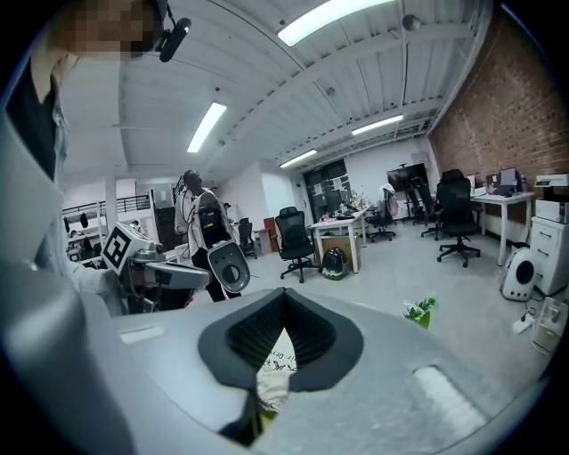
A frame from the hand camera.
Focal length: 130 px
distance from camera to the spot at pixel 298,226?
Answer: 227.3 cm
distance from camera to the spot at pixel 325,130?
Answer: 286.5 cm
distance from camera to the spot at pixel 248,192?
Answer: 417.4 cm
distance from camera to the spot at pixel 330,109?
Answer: 209.0 cm
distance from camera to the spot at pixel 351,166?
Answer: 417.2 cm
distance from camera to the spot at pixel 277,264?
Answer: 279.4 cm
